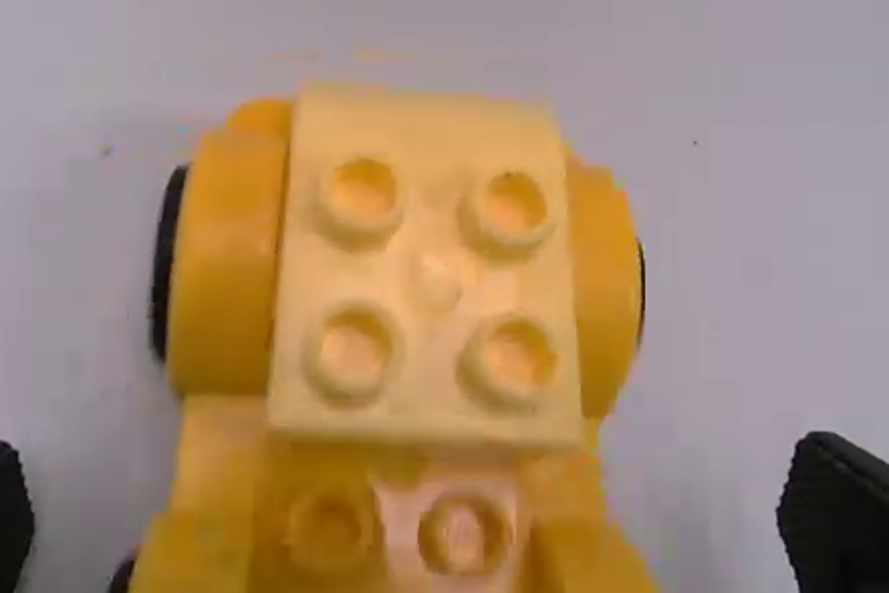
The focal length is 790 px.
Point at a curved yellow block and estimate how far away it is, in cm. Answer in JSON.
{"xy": [603, 241], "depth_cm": 9.2}
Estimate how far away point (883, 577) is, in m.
0.076
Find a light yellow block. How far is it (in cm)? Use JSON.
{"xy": [424, 299], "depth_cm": 8.2}
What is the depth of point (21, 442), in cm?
10.6
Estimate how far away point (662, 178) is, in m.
0.139
